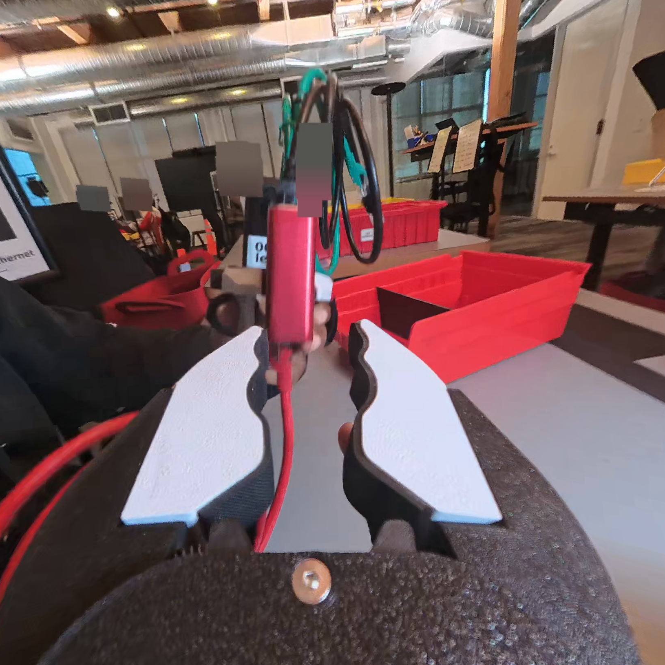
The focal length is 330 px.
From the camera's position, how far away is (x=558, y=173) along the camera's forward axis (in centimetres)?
505.1

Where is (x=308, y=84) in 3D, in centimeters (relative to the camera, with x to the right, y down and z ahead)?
(-1.3, -12.9, 18.1)

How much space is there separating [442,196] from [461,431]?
4368 millimetres

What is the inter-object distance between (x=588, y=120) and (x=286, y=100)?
596.0 centimetres

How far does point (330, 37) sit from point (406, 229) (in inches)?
210.95

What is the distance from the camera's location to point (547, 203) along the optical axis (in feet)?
17.466

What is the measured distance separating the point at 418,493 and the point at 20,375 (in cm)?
43.3

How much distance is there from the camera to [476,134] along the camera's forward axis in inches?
100.01

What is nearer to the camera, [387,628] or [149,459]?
[387,628]

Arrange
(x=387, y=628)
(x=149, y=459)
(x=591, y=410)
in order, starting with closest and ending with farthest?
1. (x=387, y=628)
2. (x=149, y=459)
3. (x=591, y=410)

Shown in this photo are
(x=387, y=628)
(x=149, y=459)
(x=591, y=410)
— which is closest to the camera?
(x=387, y=628)

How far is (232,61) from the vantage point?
482.7 centimetres

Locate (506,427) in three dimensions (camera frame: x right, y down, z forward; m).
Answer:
(0.172, 0.098, 0.334)

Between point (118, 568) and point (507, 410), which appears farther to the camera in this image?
point (507, 410)

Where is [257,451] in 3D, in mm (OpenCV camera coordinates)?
(-17, 28, 72)

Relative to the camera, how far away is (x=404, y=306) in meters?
0.499

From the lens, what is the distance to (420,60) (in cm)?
529.8

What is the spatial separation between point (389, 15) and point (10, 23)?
441.2 centimetres

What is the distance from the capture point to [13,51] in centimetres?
414.9

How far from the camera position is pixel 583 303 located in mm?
591

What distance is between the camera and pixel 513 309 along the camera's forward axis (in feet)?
1.338

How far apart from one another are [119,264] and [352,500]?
50.04 inches
